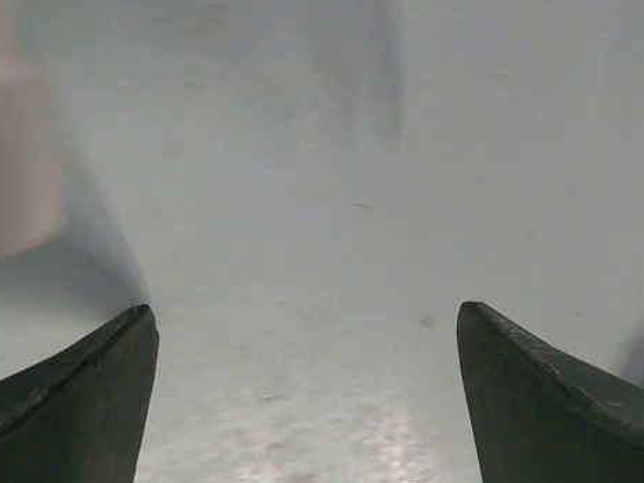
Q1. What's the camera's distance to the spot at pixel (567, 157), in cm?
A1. Estimated at 20.2 centimetres.

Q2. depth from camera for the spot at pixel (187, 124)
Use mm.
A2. That's 138 millimetres.

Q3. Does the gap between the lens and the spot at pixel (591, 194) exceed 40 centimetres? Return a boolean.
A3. false

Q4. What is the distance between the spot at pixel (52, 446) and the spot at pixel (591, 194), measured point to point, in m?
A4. About 0.192 metres, straight-line.

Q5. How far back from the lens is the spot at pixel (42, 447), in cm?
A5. It's about 9.0 centimetres away.

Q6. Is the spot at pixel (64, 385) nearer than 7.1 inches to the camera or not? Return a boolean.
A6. true

